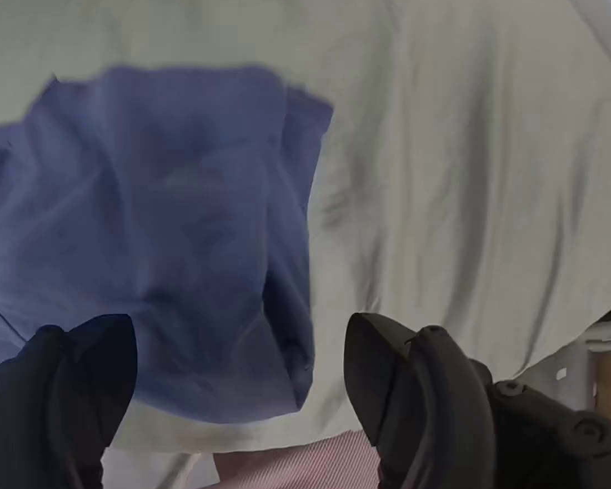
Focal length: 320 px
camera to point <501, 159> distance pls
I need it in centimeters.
19.3 cm or so.
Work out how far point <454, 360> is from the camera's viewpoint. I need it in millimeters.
Somewhere near 85 mm.
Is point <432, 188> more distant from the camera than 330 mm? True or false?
false
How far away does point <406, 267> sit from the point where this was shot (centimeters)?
17.2 cm.
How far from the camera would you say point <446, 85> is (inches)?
Its depth is about 7.9 in.
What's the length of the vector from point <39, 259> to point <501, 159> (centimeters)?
31.6 cm or so.
